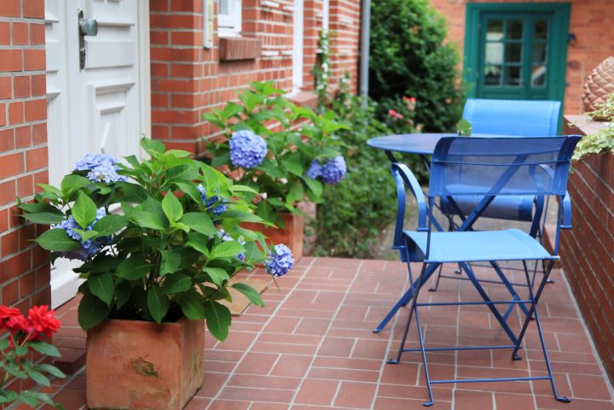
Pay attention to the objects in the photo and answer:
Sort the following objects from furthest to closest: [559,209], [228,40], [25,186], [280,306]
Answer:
[228,40]
[280,306]
[559,209]
[25,186]

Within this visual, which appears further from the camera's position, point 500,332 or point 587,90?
point 587,90

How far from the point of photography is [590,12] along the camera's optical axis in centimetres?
1427

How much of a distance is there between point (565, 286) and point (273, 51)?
3056 millimetres

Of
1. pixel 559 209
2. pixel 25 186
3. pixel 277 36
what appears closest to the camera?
pixel 25 186

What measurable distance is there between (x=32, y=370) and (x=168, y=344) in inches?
26.3

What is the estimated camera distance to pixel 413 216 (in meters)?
9.48

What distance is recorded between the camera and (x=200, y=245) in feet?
9.42

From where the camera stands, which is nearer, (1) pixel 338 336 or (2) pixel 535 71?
(1) pixel 338 336

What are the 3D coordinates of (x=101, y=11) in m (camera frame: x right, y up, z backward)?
(-1.00, 0.94, -4.28)

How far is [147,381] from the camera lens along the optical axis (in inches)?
119

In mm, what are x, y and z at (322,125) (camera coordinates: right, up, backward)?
(95, 480, -5281)

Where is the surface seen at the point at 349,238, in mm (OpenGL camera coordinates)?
(342, -273, -7113)

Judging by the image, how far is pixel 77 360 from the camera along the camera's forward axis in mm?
3387

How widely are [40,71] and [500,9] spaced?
12494 millimetres

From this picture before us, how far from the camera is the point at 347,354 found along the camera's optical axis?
3713mm

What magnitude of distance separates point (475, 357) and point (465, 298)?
0.92 m

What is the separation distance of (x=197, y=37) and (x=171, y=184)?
194 cm

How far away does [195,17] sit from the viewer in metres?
4.79

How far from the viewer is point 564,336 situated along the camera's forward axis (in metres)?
4.00

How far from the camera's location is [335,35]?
944cm

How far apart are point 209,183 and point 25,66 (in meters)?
0.72

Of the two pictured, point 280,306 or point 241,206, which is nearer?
point 241,206
